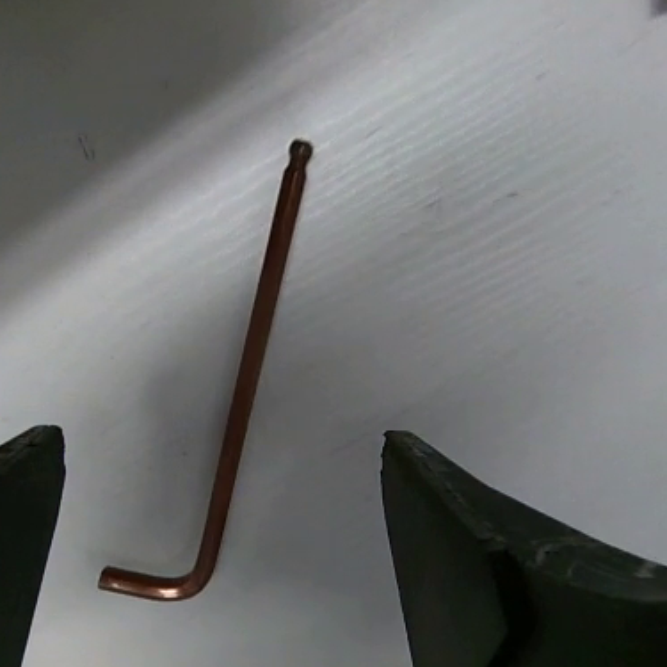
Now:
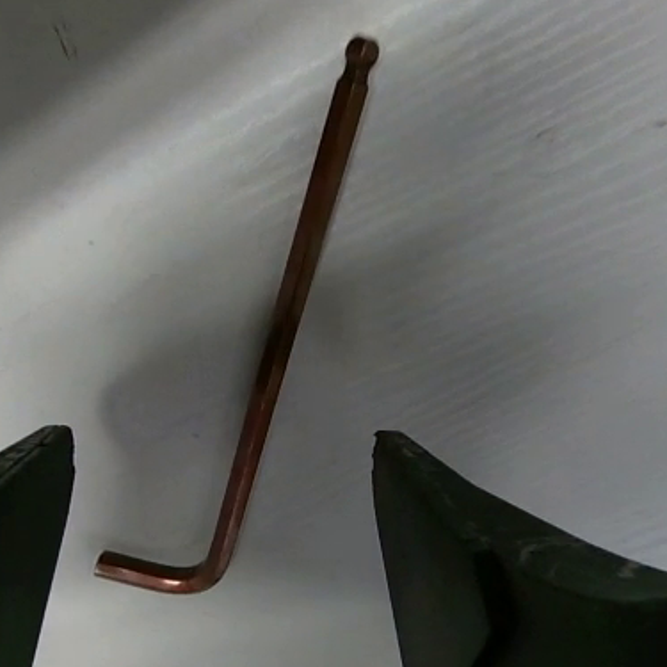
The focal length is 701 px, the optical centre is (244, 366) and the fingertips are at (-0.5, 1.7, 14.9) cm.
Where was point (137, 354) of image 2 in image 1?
[131, 389]
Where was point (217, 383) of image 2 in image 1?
[200, 408]
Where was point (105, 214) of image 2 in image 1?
[111, 274]
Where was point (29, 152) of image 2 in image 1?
[54, 229]
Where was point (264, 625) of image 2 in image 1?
[248, 632]
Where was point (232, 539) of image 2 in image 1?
[216, 545]
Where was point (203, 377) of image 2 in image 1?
[188, 404]
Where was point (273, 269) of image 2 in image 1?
[242, 313]
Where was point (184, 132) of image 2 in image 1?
[172, 211]
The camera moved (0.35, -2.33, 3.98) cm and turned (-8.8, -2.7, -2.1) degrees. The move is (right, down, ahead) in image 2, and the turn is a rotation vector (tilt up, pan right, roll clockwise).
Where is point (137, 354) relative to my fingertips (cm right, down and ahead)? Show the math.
In image 1: (131, 389)
Lens distortion: small
Without the rotation = (131, 389) rotated by (8.8, 2.7, 2.1) degrees = (165, 278)
Parallax in y = 278 − 354 = -76 px
Pixels from centre = 278 − 366 = -88 px
Depth = (focal length × move down − pixels from centre × move ahead) / parallax = (701 × (-2.33) − (-88) × 3.98) / (-76) = (-1633.33 − (-350.24)) / (-76) = -1283.09 / (-76) = 16.9 cm
Right of the camera = (x − centre x) × depth / focal length = (137 − 244) × 16.9 / 701 = -2.6 cm
Down from the camera = (y − centre y) × depth / focal length = (354 − 366) × 16.9 / 701 = -0.3 cm
From the fingertips = (right, down, depth) − fingertips = (-2.6, -0.3, 16.9) − (-0.5, 1.7, 14.9) = (-2.1, -2.0, 2.0) cm
Between the fingers? no
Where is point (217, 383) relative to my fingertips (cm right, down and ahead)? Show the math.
In image 1: (200, 408)
Lens distortion: small
Without the rotation = (200, 408) rotated by (8.8, 2.7, 2.1) degrees = (234, 299)
Parallax in y = 299 − 383 = -84 px
Pixels from centre = 299 − 366 = -67 px
Depth = (focal length × move down − pixels from centre × move ahead) / parallax = (701 × (-2.33) − (-67) × 3.98) / (-84) = (-1633.33 − (-266.66)) / (-84) = -1366.67 / (-84) = 16.3 cm
Right of the camera = (x − centre x) × depth / focal length = (217 − 244) × 16.3 / 701 = -0.6 cm
Down from the camera = (y − centre y) × depth / focal length = (383 − 366) × 16.3 / 701 = 0.4 cm
From the fingertips = (right, down, depth) − fingertips = (-0.6, 0.4, 16.3) − (-0.5, 1.7, 14.9) = (-0.1, -1.3, 1.4) cm
Between the fingers? no
